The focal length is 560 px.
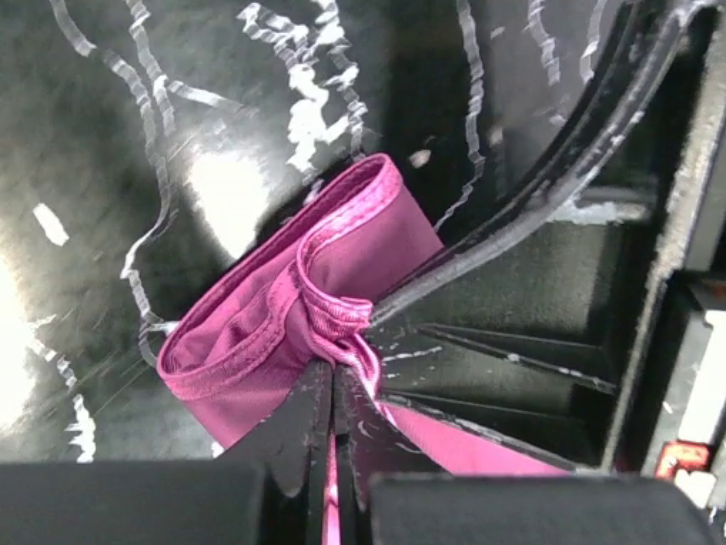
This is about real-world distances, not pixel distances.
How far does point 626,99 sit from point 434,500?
0.274 ft

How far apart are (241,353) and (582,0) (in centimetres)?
14.9

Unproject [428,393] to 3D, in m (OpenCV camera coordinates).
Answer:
(0.017, 0.032, 0.145)

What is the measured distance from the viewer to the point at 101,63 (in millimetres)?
130

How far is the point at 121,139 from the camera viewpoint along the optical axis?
0.135 m

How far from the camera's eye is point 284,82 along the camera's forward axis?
0.148 meters

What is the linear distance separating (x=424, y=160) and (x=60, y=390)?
0.121 m

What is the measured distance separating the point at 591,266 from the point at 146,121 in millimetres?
110

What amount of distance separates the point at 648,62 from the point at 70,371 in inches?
5.77

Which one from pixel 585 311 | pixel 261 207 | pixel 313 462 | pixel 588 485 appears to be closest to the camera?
pixel 588 485

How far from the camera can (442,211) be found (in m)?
0.176

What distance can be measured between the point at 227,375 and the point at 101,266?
43 millimetres

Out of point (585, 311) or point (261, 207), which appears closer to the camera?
point (585, 311)

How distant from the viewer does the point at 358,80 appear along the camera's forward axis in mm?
156

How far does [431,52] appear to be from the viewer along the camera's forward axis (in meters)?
0.163

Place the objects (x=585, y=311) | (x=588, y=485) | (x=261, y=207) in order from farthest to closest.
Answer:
(x=261, y=207) → (x=585, y=311) → (x=588, y=485)

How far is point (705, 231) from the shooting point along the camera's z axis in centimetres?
10.1

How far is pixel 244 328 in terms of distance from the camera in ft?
0.473

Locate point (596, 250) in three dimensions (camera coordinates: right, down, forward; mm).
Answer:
(49, -5, 119)

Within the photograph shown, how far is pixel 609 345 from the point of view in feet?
0.410

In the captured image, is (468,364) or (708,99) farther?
(468,364)

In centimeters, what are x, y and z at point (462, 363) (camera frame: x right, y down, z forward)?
(2.5, 2.3, 13.8)

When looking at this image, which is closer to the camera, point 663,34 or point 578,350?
point 663,34
